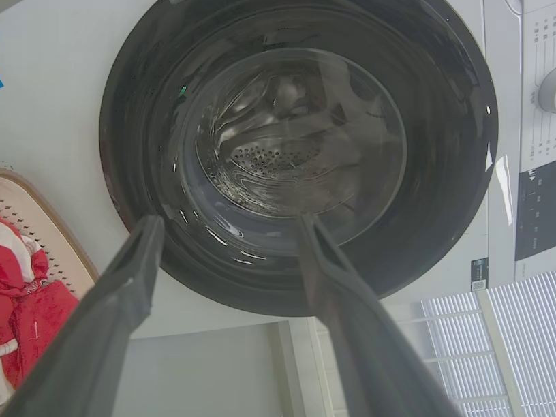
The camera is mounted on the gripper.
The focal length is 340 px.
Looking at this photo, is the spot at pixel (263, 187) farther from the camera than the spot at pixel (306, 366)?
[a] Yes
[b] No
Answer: b
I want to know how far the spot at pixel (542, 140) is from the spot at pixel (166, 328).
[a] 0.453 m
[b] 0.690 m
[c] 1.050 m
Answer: b
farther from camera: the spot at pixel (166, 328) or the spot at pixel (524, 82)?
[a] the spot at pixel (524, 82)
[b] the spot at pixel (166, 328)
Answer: b
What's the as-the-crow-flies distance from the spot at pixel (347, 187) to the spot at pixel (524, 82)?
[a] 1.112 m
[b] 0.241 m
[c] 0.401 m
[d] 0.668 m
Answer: b
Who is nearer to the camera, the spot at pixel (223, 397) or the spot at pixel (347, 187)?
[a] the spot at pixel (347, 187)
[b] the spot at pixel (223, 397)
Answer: a
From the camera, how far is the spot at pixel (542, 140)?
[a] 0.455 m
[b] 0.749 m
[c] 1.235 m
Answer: a
